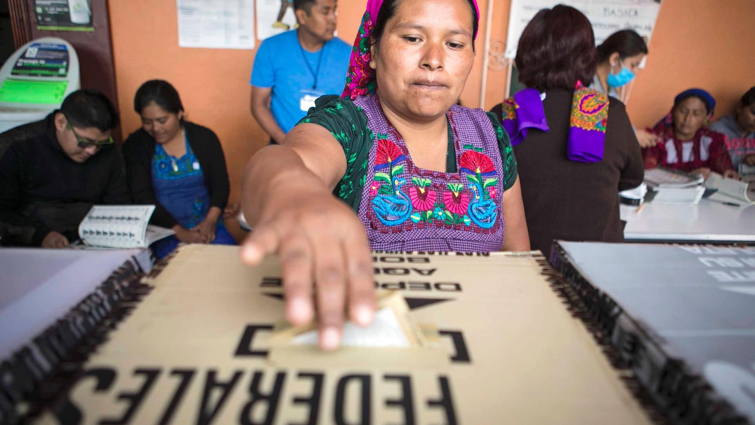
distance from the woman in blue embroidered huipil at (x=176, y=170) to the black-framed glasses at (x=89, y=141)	39 centimeters
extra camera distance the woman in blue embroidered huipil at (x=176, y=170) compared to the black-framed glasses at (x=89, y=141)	35 centimeters
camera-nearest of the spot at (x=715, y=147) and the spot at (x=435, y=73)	The spot at (x=435, y=73)
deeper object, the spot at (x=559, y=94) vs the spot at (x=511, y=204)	The spot at (x=559, y=94)
